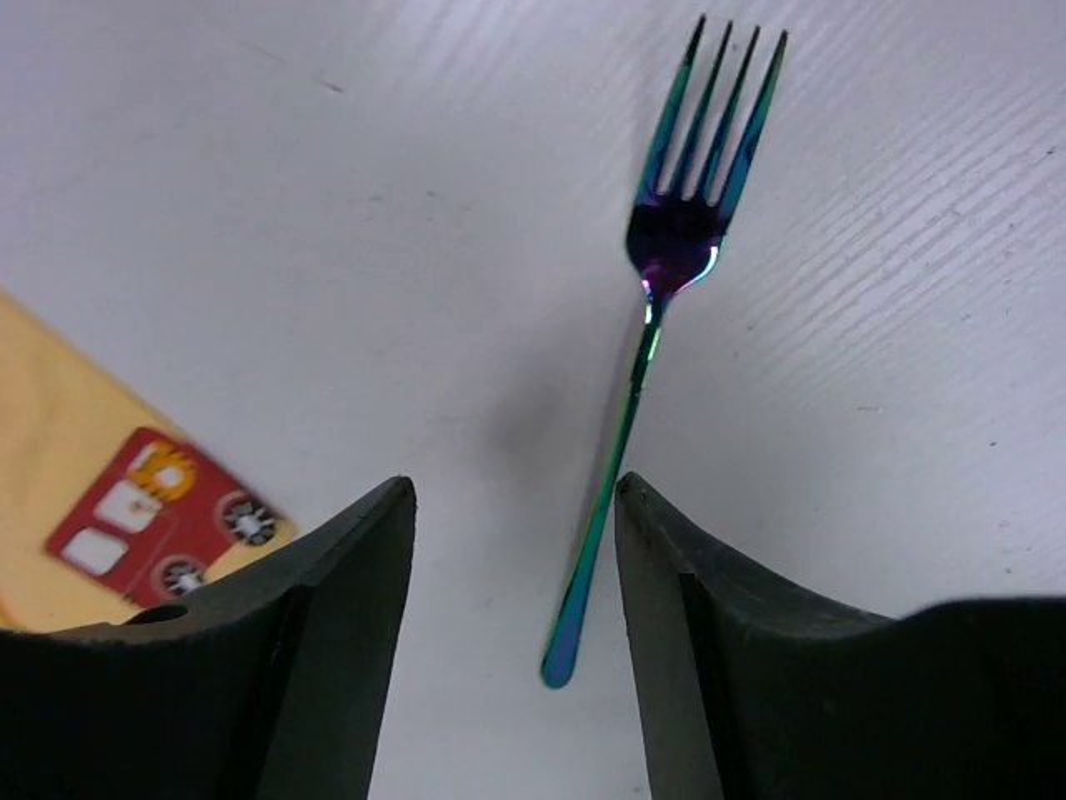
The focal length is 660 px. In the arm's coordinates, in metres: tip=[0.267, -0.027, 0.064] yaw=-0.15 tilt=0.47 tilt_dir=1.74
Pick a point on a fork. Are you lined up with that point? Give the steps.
Fork: at (675, 250)
Going straight down, the gripper lands at: (543, 405)
Offset right in the picture ≈ 0.034 m
Offset up in the picture ≈ 0.046 m
Picture right, in the arm's axes = (cos(yaw), sin(yaw)) = (cos(-0.15), sin(-0.15)) = (0.989, -0.149)
Picture up, in the arm's axes = (-sin(yaw), cos(yaw)) = (0.149, 0.989)
Move = offset right * picture right + offset up * picture up = 0.034 * (0.989, -0.149) + 0.046 * (0.149, 0.989) = (0.040, 0.040) m
Goal = tip + move = (0.267, -0.027) + (0.040, 0.040) = (0.307, 0.013) m
Distance to move = sqrt(0.040^2 + 0.040^2) = 0.057 m
Lined up (within 0.02 m)? 0.057 >= 0.02, so no
